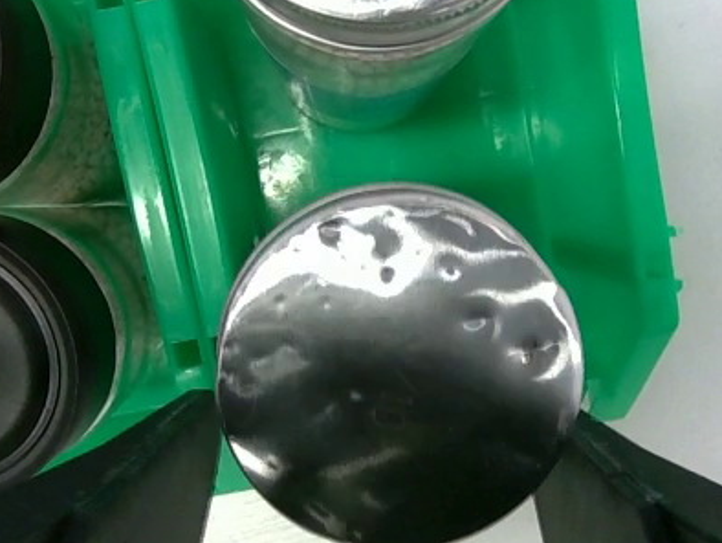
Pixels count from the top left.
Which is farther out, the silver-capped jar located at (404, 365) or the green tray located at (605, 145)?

Of the silver-capped jar located at (404, 365) and the green tray located at (605, 145), the more distant from the viewpoint is the green tray.

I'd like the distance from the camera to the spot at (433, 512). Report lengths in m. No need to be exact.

The spot at (433, 512) lies at roughly 0.11 m from the camera.

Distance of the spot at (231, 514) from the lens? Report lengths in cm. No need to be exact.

In camera coordinates, the spot at (231, 514) has a depth of 27 cm.

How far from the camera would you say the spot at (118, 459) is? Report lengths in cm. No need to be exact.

The depth of the spot at (118, 459) is 10 cm.

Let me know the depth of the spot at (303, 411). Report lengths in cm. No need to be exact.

The distance from the camera to the spot at (303, 411) is 11 cm.

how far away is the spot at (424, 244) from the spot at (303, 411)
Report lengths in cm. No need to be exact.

Between the spot at (303, 411) and the spot at (424, 244), the distance is 3 cm.

